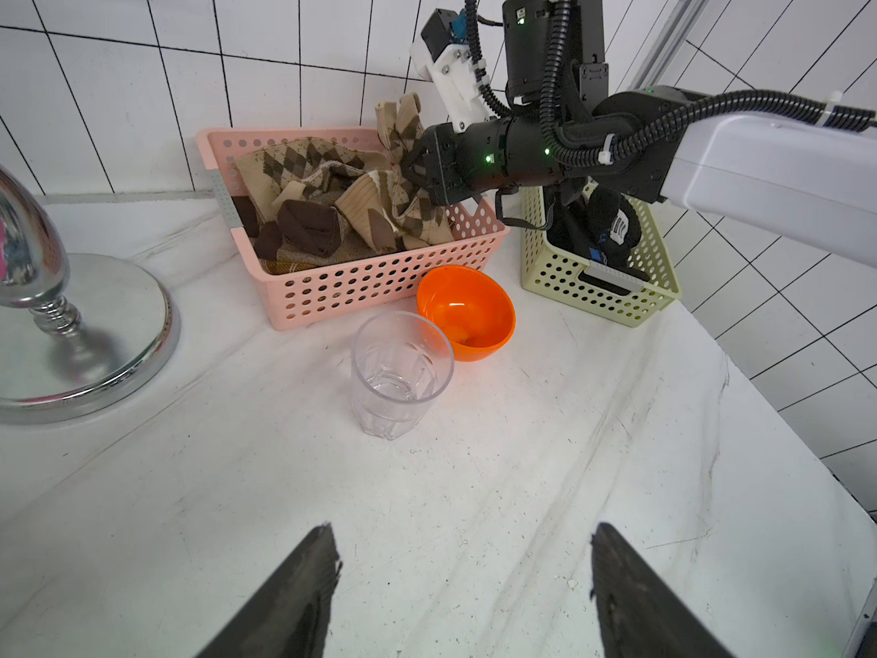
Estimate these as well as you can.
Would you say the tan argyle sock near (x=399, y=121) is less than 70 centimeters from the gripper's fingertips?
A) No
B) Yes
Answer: B
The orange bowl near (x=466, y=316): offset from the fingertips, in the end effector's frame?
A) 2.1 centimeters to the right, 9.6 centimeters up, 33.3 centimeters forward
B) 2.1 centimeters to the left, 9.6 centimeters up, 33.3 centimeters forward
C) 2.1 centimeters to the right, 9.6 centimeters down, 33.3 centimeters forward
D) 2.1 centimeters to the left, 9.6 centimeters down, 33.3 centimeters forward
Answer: C
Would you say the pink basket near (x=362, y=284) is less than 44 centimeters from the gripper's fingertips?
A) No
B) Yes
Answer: B
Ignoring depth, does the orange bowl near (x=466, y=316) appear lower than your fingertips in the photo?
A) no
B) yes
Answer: A
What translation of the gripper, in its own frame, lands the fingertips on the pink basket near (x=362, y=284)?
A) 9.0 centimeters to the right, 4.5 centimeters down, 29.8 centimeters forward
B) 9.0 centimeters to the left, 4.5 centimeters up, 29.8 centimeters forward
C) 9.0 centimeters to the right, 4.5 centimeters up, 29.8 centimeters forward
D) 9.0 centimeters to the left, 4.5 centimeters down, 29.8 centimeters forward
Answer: D
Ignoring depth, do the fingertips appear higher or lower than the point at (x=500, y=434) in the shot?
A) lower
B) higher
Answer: A
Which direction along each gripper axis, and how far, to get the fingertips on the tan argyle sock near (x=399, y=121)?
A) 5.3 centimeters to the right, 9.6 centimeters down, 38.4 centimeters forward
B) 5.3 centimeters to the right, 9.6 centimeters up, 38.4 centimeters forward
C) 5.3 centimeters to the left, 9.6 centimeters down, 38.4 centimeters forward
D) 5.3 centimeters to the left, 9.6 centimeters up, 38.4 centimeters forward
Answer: D
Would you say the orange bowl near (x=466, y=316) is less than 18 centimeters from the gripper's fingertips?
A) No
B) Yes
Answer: A
